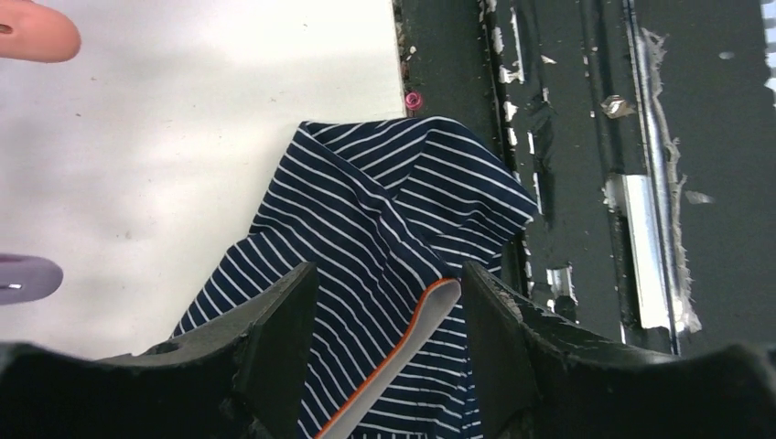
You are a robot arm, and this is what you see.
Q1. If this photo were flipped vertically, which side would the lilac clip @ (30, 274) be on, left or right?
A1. left

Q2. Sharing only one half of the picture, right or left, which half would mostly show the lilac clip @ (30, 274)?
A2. left

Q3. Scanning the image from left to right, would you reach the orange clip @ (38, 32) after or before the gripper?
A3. before

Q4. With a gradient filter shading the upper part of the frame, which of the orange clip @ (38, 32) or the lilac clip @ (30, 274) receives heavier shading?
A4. the orange clip

